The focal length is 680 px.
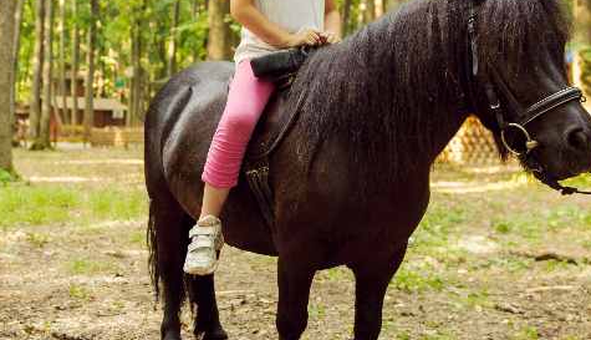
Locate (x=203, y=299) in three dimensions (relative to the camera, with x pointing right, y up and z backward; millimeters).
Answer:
(-585, -809, -4303)

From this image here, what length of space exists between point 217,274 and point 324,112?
12.6 feet

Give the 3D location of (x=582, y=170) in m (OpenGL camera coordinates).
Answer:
(0.97, 0.01, -2.57)

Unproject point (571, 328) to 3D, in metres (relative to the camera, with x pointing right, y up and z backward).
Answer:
(1.90, -1.09, -5.32)

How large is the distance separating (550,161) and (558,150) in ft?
0.16

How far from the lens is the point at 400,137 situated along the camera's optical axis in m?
2.95

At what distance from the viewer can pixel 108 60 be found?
39165 mm

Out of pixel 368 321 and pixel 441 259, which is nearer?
pixel 368 321

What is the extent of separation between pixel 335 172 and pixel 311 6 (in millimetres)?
889

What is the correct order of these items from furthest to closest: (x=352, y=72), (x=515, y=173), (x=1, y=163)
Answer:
1. (x=515, y=173)
2. (x=1, y=163)
3. (x=352, y=72)

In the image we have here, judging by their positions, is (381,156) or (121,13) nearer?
(381,156)

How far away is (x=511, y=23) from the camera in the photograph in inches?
102

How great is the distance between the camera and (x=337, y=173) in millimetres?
3003

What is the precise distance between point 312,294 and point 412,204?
3028 millimetres

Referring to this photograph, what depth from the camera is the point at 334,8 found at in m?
3.69

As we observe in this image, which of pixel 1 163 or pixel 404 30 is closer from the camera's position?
pixel 404 30

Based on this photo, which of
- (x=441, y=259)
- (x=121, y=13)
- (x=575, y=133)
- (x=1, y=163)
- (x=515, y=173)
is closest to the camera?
(x=575, y=133)

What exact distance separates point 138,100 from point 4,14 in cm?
2667

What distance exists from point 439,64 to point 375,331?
4.39 feet

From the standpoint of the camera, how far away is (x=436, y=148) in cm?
300

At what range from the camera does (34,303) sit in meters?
5.13

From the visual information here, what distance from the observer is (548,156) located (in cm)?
259

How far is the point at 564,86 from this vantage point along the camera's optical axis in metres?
2.64
